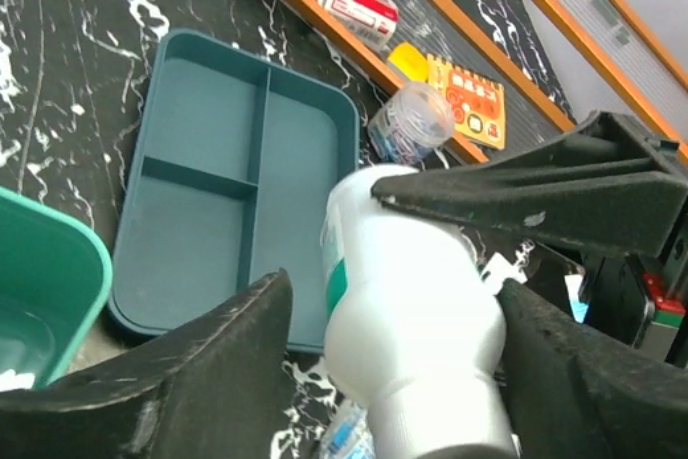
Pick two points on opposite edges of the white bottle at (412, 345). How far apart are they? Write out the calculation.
Physical span ≈ 4.2 cm
Edges: (332, 379), (499, 309)
Span in pixels = √((499 - 332)² + (379 - 309)²) = 181 px
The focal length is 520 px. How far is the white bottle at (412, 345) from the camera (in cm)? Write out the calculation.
Depth = focal length · physical span / span in pixels = 520 · 4.2 / 181 = 12.1 cm
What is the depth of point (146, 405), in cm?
6.8
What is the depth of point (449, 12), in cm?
57.2
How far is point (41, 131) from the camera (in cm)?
30.6
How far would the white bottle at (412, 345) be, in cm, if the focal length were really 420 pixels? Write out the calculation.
Depth = focal length · physical span / span in pixels = 420 · 4.2 / 181 = 9.7 cm
